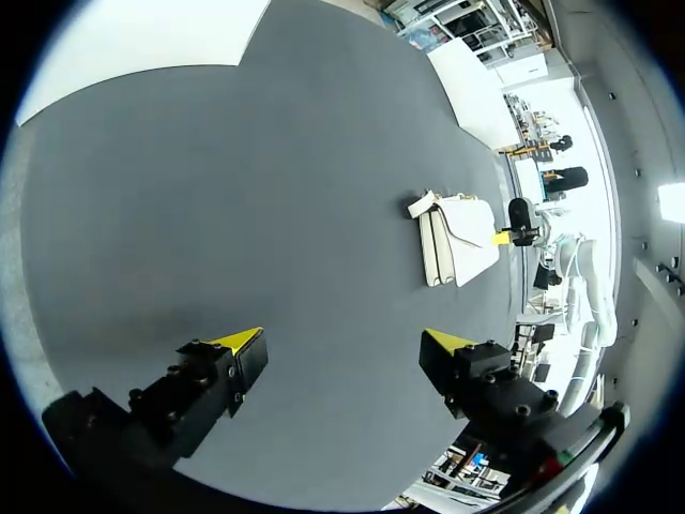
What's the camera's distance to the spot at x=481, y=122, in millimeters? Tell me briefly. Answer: From where the picture was taken, the spot at x=481, y=122 is about 471 mm away.
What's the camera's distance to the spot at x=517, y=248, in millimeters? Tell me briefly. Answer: From where the picture was taken, the spot at x=517, y=248 is about 874 mm away.
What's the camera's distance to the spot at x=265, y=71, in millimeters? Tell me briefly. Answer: From where the picture was taken, the spot at x=265, y=71 is about 205 mm away.
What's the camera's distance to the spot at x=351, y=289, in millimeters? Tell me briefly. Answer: From where the picture was taken, the spot at x=351, y=289 is about 270 mm away.
